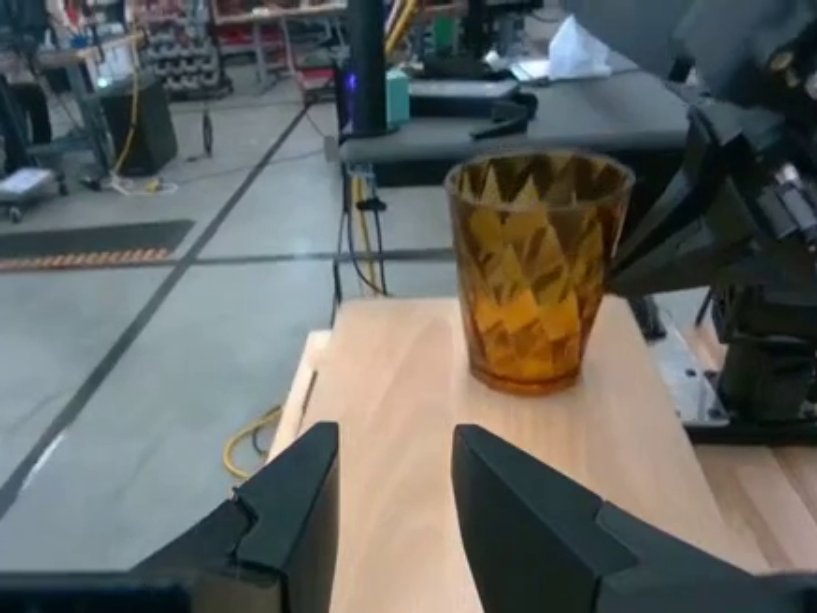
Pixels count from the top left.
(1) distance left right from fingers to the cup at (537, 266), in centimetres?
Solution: 8.1 to the right
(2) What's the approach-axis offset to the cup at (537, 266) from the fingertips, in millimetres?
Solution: 184
